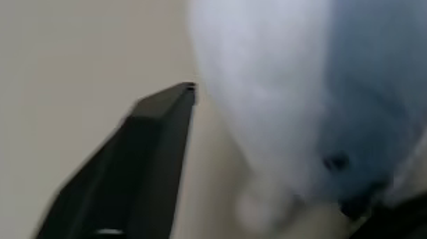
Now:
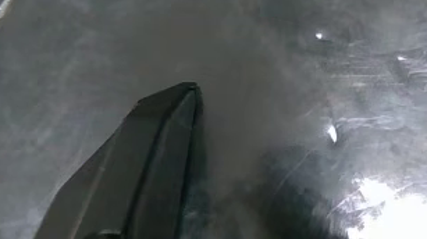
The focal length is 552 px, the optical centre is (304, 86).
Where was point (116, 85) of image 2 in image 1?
out of view
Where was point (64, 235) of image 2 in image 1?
on the gripper
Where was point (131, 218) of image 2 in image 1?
on the gripper
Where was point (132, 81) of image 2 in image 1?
out of view
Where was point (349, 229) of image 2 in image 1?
out of view
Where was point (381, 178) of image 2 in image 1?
out of view
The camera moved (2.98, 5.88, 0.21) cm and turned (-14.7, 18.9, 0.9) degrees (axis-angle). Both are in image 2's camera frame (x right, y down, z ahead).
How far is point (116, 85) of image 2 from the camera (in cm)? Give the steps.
In image 1: out of view, so can't triangulate
Depth by eye ≈ 12.3 cm
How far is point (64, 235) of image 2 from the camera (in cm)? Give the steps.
In image 1: it moves with the camera, so can't triangulate
Depth by eye ≈ 7.5 cm
